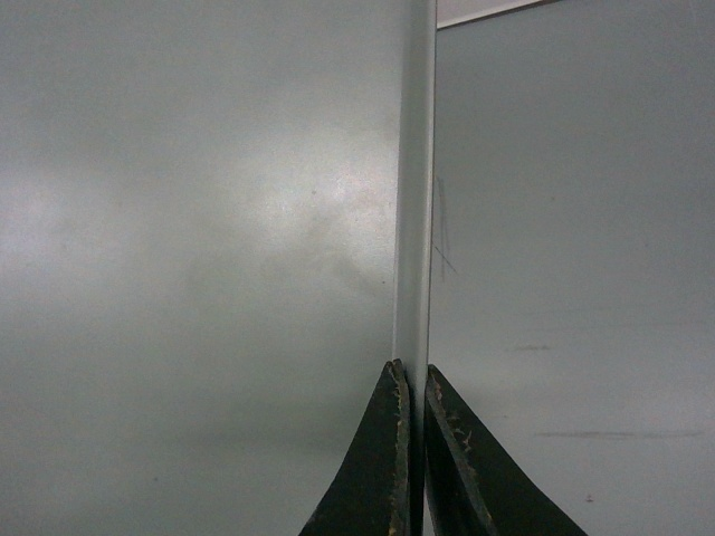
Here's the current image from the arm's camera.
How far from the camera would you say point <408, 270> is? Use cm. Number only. 10.0
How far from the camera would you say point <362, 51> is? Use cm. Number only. 11.9
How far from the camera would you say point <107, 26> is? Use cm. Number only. 14.1
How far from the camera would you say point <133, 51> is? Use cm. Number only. 13.6
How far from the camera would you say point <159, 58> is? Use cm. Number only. 13.3
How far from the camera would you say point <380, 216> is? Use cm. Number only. 11.3
